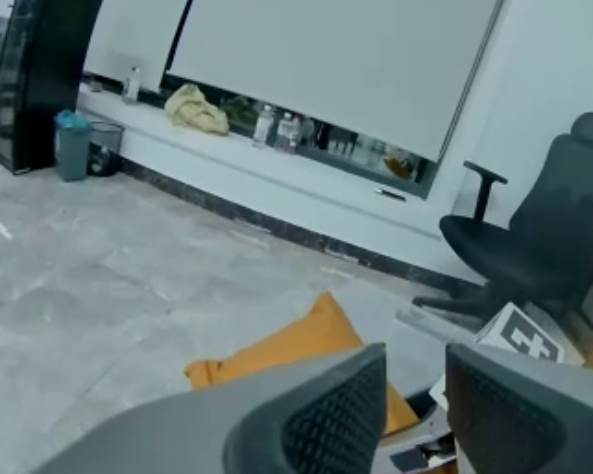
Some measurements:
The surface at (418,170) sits 141.2 centimeters from the camera.
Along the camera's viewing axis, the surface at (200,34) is 146.0 centimeters out.
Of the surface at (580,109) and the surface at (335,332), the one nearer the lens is the surface at (335,332).
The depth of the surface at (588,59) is 63.8 centimeters.
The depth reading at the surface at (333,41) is 121.9 centimeters.
